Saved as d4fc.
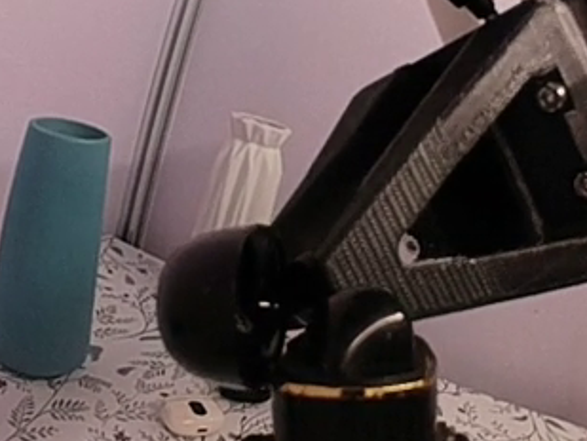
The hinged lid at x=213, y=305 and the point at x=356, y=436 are 2.5 centimetres apart.
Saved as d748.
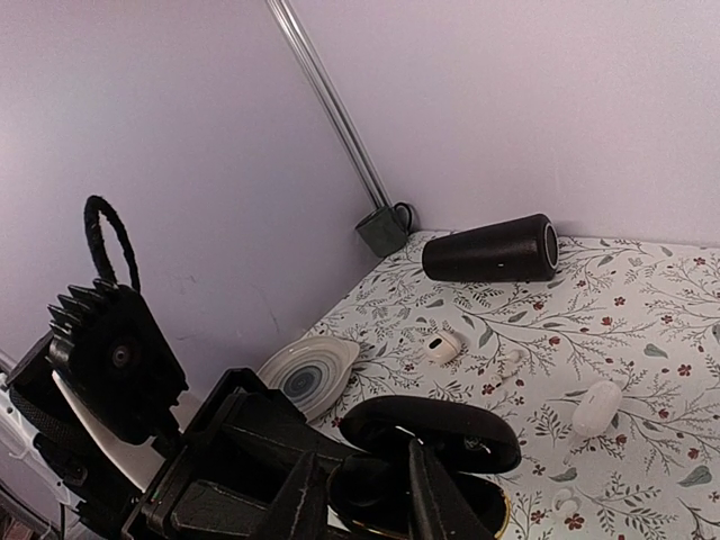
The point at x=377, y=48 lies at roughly 61.9 centimetres from the camera.
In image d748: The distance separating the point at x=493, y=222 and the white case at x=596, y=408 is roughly 45.1 centimetres.
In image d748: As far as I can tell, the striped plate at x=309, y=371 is 60.1 centimetres from the camera.
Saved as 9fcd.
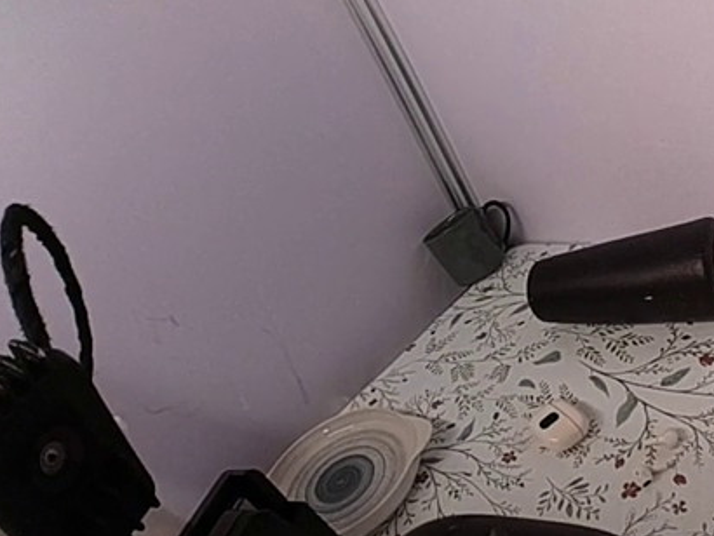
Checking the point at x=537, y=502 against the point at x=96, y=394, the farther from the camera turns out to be the point at x=537, y=502.
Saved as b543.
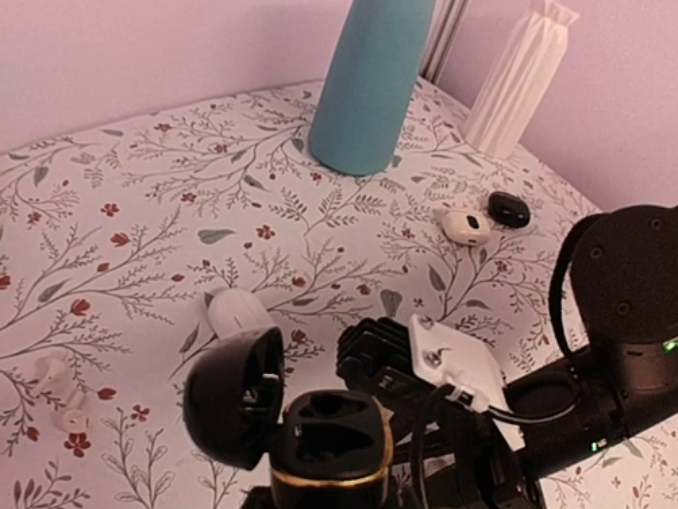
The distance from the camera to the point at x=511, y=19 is 67.0 centimetres.
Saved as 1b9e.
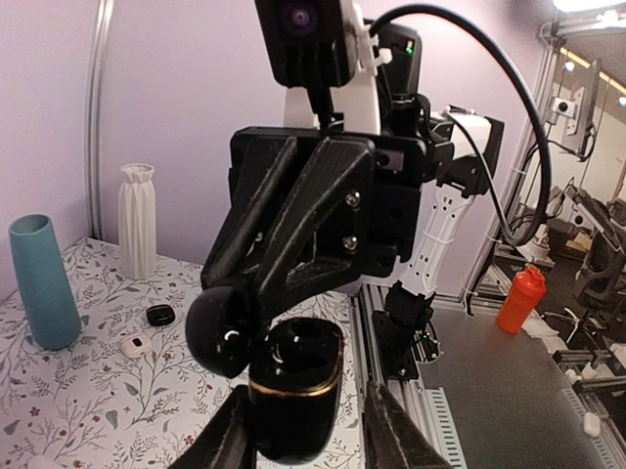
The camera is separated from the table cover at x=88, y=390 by 38.5 centimetres.
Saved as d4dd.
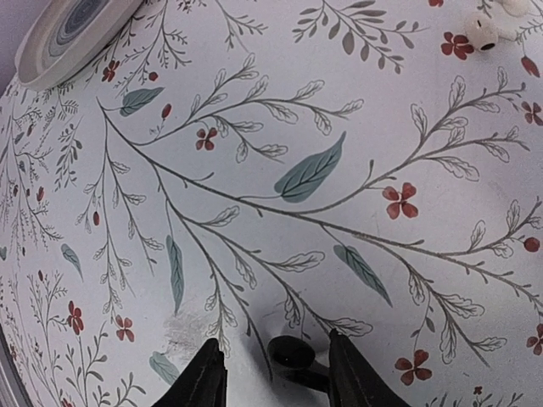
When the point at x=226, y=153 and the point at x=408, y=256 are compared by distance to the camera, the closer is the point at x=408, y=256.
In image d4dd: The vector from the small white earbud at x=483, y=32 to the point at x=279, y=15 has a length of 10.0 centimetres.
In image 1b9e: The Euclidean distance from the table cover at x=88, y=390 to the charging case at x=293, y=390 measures 49.9 centimetres.
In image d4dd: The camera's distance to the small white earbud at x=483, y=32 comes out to 8.6 centimetres.
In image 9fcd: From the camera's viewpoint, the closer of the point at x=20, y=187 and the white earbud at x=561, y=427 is the white earbud at x=561, y=427.
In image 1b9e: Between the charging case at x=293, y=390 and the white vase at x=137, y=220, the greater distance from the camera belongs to the white vase.
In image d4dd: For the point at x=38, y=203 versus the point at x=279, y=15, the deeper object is the point at x=38, y=203.
